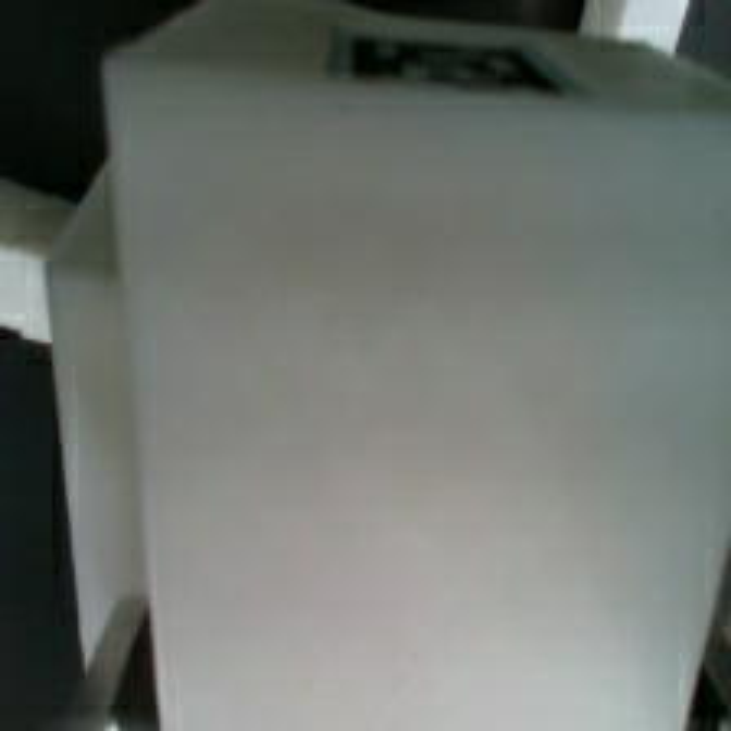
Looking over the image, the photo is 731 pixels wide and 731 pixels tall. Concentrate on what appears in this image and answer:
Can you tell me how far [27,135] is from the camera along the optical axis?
0.684 ft

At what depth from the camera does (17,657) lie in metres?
0.266

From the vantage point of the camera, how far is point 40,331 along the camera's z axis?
18.5cm

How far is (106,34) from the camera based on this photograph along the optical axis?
0.198 m

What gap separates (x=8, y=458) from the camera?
0.233m

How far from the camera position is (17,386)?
0.222 m

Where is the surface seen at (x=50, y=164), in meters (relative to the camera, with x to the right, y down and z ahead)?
(-0.131, -0.045, 0.211)

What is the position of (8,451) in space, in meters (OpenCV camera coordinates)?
(-0.163, 0.023, 0.232)

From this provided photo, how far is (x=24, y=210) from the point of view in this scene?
0.189 m

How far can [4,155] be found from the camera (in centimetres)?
20.9

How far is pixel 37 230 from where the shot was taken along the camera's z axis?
0.186 meters
